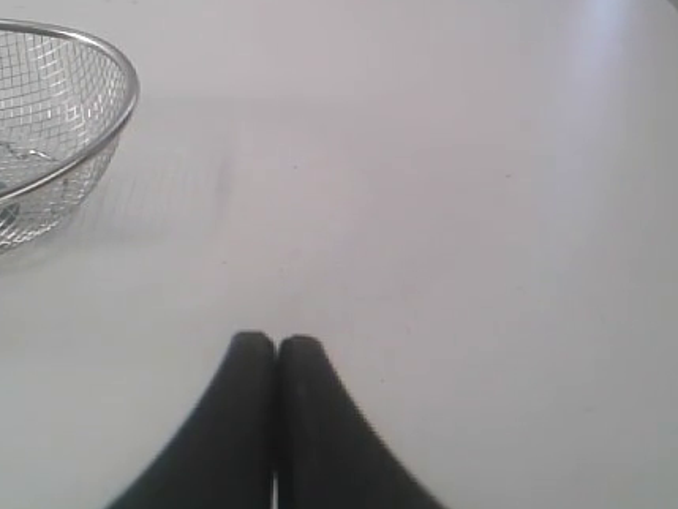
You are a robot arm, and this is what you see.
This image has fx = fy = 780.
Operator: what is distance between the spot at (399,94) and the basket at (97,64)
(in centimetres)
Robot: Approx. 19.1 centimeters.
Operator: How far away does the basket at (97,64) sit from the point where this was shot in centimetres?
Robot: Approx. 42.5 centimeters.
Operator: What's the depth of the spot at (229,109) in this frame in centimetres?
Robot: Approx. 49.2 centimeters.
Operator: Next: depth of the spot at (195,131) minus depth of the spot at (378,264). (in centimetres)
Robot: Approx. 9.6 centimeters.
Operator: Quick one: depth of the spot at (595,67) in centimetres?
Robot: Approx. 51.9 centimeters.
